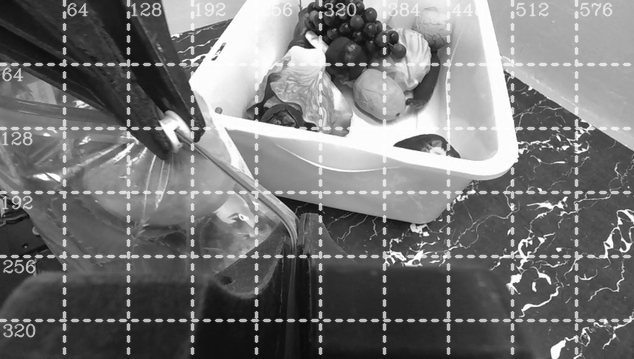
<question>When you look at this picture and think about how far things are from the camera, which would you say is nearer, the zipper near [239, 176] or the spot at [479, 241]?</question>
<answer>the zipper near [239, 176]</answer>
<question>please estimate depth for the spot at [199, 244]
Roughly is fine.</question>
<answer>around 7 in</answer>
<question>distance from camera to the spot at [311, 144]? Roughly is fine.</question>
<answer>around 11 in</answer>
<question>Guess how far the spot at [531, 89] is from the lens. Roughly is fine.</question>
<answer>around 23 in</answer>
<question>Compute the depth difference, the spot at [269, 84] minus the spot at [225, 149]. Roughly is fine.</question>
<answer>around 10 in</answer>
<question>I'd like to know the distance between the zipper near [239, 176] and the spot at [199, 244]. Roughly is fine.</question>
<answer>around 2 in</answer>
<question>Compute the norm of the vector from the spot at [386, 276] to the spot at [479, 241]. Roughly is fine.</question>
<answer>around 16 in</answer>
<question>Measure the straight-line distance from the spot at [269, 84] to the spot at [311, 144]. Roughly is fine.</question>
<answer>around 6 in</answer>
